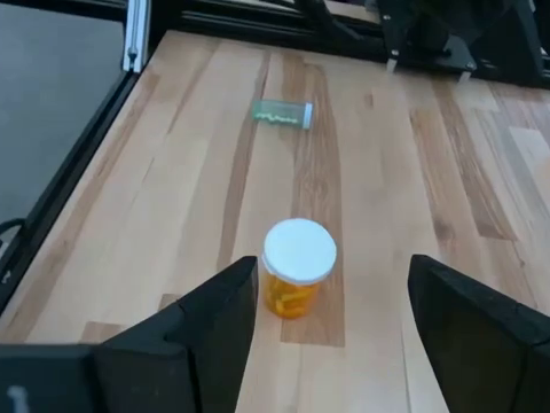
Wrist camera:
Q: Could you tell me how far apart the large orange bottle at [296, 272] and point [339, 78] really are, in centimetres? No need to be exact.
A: 34 cm
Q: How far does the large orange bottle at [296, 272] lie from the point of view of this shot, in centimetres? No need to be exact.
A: 22 cm
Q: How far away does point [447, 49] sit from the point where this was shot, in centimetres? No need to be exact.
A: 50 cm
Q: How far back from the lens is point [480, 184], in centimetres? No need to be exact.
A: 38 cm
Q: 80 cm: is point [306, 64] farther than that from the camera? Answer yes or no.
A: no
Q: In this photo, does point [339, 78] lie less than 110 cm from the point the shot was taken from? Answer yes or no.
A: yes
